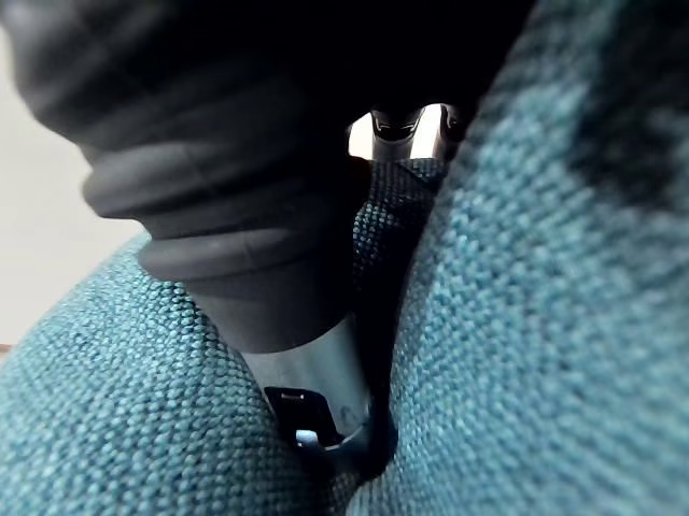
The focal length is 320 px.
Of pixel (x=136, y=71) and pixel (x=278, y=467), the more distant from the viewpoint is pixel (x=278, y=467).
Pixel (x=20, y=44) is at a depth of 39mm.
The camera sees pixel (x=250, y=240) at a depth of 56mm.
